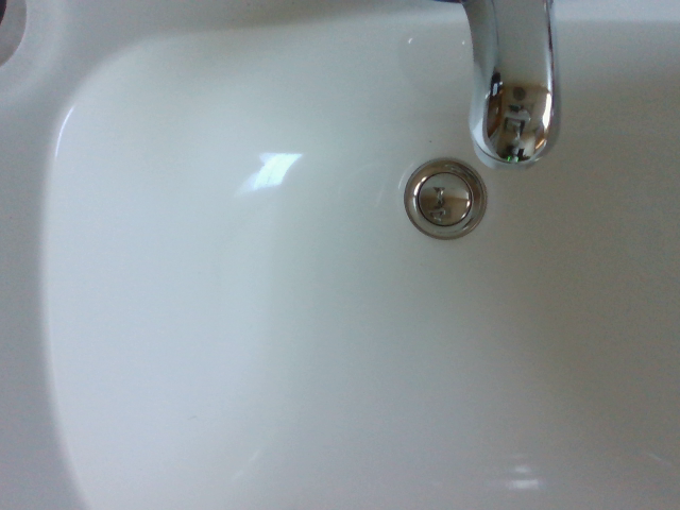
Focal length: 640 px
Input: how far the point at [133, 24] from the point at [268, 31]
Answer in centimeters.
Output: About 6.2 cm
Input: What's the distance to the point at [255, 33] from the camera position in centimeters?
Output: About 30.1 cm
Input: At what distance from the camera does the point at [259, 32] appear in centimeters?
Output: About 30.1 cm
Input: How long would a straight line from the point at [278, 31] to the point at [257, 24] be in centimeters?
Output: About 1.0 cm
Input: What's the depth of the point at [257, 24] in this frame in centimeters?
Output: About 30.1 cm
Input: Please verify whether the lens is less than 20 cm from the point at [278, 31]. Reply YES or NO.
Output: NO
